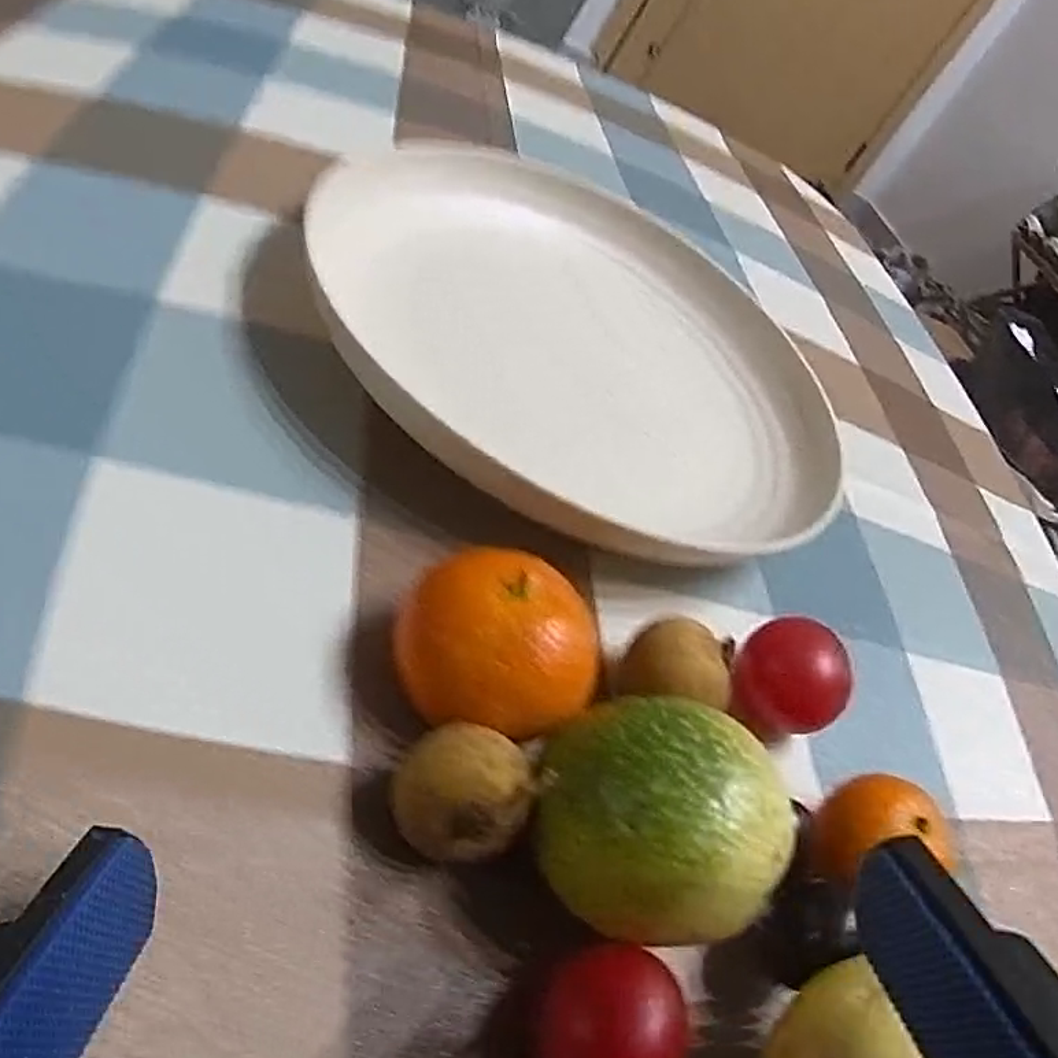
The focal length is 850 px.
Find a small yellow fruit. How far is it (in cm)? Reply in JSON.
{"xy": [462, 794], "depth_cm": 14.7}
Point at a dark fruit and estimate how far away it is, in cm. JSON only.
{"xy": [614, 1010], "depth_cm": 13.3}
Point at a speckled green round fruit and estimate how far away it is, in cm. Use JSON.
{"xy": [661, 818], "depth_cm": 13.8}
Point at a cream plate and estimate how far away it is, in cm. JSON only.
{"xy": [539, 329], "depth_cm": 28.2}
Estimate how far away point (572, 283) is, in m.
0.309
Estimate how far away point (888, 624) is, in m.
0.284
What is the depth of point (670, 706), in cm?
15.5
